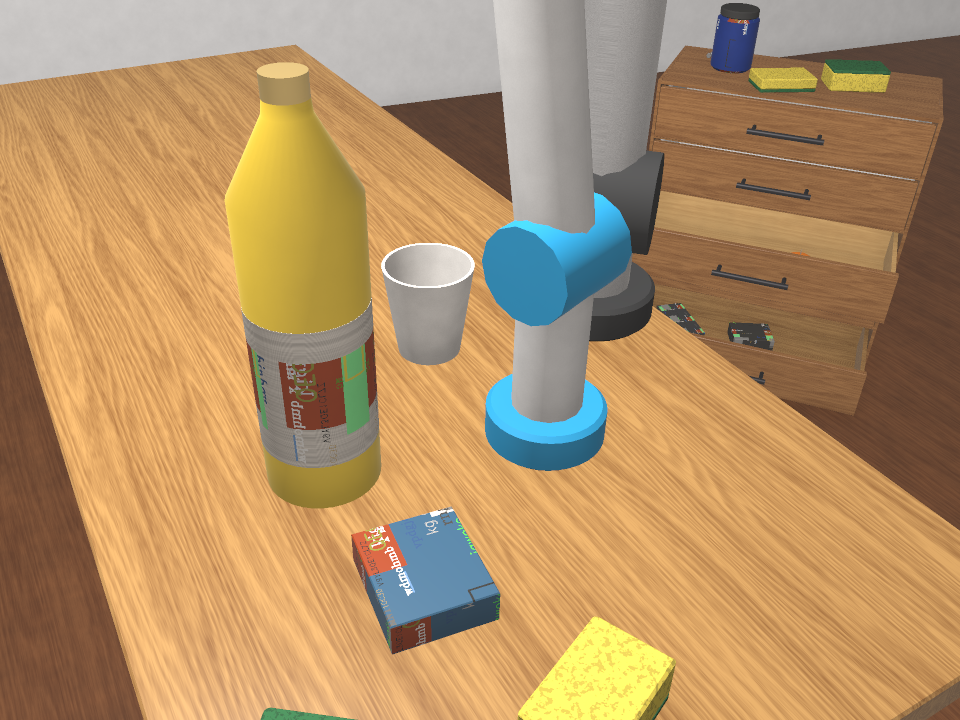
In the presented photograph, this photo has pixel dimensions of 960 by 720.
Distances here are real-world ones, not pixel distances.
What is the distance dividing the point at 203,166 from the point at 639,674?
2.991 feet

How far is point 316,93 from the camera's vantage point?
142.5 cm

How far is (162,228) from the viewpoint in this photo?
3.420 feet

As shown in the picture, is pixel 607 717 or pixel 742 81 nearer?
pixel 607 717

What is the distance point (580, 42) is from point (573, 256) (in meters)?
0.136

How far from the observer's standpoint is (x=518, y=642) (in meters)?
0.583

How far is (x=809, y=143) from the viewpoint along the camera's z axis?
1707 mm

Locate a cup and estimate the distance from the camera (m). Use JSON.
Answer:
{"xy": [428, 308], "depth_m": 0.786}

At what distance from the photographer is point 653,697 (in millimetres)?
512

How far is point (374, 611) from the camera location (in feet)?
1.967

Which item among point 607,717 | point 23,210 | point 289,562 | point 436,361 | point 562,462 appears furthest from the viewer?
point 23,210

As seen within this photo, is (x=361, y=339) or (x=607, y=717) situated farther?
(x=361, y=339)

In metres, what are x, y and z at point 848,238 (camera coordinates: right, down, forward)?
(0.766, -0.253, 1.902)

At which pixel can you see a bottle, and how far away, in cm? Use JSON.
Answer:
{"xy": [305, 298], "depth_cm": 57.5}

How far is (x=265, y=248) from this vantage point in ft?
1.825

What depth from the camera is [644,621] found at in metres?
0.598

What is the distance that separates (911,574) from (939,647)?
0.061 m

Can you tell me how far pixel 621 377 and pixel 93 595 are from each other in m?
1.017

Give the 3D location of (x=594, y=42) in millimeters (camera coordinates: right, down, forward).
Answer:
(95, -263, 758)
